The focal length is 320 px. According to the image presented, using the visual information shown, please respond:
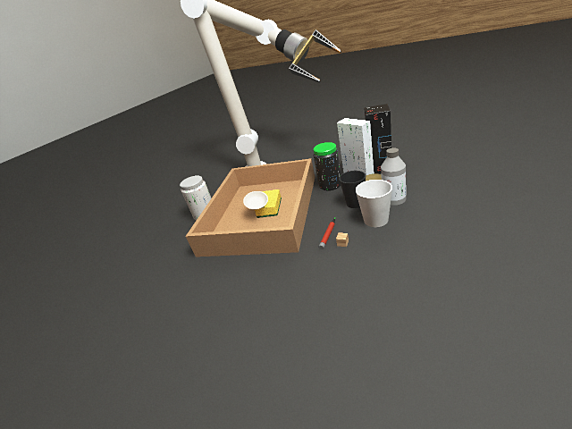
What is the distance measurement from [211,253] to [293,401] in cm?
46.8

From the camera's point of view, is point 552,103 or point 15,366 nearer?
point 15,366

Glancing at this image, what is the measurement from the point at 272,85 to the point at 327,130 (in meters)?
1.401

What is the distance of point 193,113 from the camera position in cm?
242.7

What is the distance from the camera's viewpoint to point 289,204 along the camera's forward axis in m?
1.020

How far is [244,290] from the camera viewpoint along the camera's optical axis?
746 millimetres

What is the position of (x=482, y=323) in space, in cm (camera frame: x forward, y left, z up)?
(55.3, -34.2, -19.1)

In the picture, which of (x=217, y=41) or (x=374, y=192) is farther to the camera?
(x=217, y=41)

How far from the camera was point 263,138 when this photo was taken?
1603 millimetres

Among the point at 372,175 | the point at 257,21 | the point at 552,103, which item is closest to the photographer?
the point at 372,175

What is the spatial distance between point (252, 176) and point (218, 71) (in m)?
0.367

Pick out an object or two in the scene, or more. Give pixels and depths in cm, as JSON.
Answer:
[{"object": "cup", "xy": [350, 188], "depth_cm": 88.0}, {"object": "bowl", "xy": [256, 200], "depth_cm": 98.7}, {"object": "jar", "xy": [327, 165], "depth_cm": 98.4}, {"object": "box", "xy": [356, 145], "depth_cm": 99.3}]

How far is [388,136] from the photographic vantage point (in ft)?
3.224

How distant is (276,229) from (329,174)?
30.8 centimetres

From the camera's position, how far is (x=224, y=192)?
1.078 metres

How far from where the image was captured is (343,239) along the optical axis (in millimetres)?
785

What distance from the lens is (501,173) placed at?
909 mm

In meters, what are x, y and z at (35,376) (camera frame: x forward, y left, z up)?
(0.671, 0.530, -0.343)
